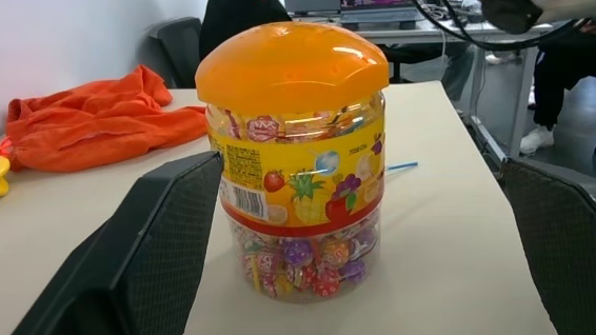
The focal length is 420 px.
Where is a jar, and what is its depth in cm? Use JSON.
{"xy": [295, 172], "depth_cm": 26.4}
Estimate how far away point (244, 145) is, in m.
0.26
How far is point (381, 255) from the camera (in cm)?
35.4
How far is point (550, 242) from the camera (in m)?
0.08
